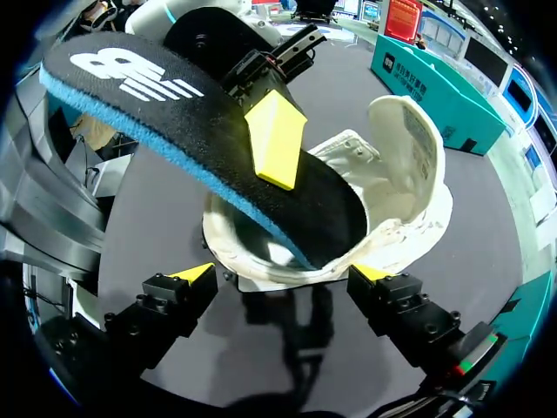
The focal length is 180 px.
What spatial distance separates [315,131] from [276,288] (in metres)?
0.24

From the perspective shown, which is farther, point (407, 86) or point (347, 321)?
point (407, 86)

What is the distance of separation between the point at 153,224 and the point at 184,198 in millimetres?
63

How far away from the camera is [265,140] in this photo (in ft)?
0.23

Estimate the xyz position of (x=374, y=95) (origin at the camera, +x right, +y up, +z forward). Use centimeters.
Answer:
(22.5, 25.5, 35.7)

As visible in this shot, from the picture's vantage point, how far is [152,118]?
4.0 cm

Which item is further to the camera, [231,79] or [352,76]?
[352,76]

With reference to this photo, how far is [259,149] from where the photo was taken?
0.229 ft

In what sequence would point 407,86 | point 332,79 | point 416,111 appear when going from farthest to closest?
point 332,79
point 407,86
point 416,111

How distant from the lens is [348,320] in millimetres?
160

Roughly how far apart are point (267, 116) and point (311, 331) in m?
0.20

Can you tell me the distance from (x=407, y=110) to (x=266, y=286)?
194 millimetres

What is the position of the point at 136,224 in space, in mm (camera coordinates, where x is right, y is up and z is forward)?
(-223, -37, 215)

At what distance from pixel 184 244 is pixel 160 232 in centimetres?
4.7

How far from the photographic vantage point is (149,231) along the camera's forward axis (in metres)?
0.21

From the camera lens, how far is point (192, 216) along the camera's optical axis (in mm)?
221

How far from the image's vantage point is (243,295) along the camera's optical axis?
17.7 centimetres

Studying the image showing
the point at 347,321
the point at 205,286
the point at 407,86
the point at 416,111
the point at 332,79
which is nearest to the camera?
the point at 416,111

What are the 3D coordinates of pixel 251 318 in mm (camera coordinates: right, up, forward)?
(-33, -125, 165)

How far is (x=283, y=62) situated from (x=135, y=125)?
0.11m

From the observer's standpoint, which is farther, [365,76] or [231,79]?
[365,76]

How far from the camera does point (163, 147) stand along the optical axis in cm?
4.3

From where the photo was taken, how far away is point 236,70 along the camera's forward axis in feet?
0.36
